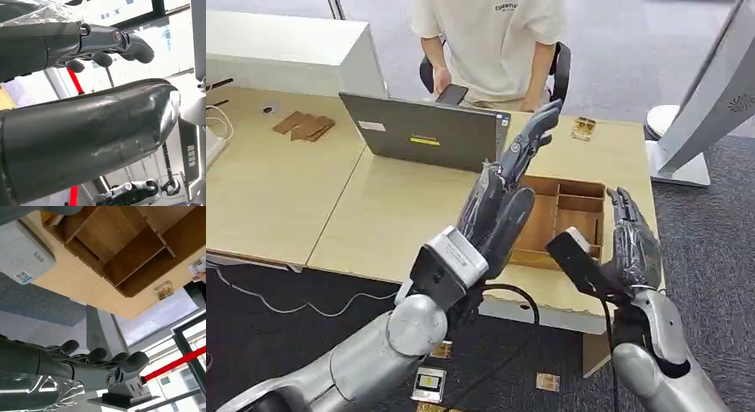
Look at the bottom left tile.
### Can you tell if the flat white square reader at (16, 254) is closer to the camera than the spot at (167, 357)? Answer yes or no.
Yes.

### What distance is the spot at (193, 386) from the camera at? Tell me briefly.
Maybe 3.42 m.

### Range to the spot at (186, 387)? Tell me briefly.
I'd say 3.49 m.

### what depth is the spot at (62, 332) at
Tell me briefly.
Close to 2.40 m.

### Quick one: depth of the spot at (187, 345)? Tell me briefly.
I'd say 3.46 m.

